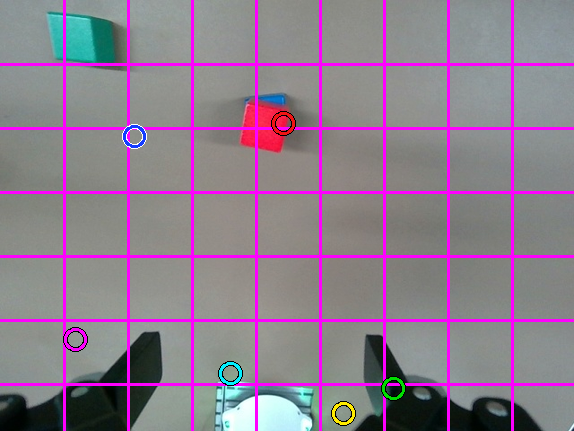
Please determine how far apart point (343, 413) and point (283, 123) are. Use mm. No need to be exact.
631 millimetres
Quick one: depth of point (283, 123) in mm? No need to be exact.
392 millimetres
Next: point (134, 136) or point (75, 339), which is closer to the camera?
point (134, 136)
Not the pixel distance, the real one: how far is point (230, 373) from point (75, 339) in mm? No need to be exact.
299 millimetres
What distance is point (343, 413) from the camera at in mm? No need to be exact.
728 millimetres
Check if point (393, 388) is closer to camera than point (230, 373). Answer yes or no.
yes
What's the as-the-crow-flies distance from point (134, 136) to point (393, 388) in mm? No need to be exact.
488 millimetres
